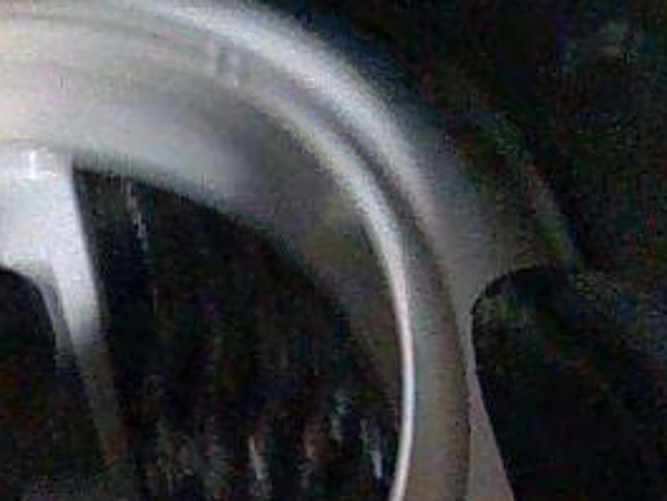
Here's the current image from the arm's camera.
Q1. what depth is point (492, 137) at
(Unit: millimetres) Leave out the unit.
A1. 338

Q2. what depth is point (147, 44) at
(Unit: millimetres) Leave out the unit.
A2. 403

Q3. what depth is point (3, 245) at
(Unit: millimetres) Leave out the unit.
A3. 469

Q4. what depth is point (386, 185) at
(Unit: millimetres) Leave out the unit.
A4. 340

Q5. what depth is point (285, 132) at
(Unit: millimetres) Leave out the unit.
A5. 380

Q6. what depth is point (572, 230) at
(Unit: millimetres) Leave out the unit.
A6. 329

Q7. Quick one: depth of point (650, 414) (millimetres)? Leave out the unit.
A7. 75

